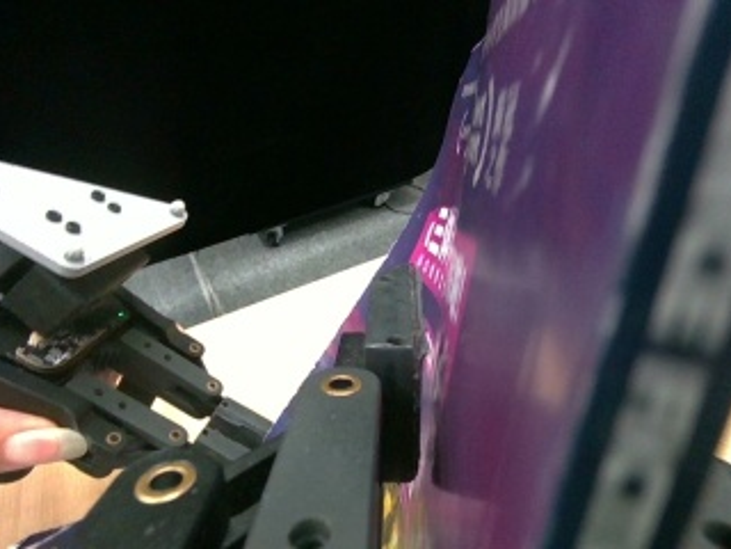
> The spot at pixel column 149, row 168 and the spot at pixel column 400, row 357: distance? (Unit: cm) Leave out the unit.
132.1
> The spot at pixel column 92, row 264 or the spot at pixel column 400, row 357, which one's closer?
spot at pixel column 400, row 357
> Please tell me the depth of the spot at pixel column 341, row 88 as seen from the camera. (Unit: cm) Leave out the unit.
136.7
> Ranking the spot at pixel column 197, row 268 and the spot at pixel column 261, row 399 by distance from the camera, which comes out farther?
spot at pixel column 197, row 268
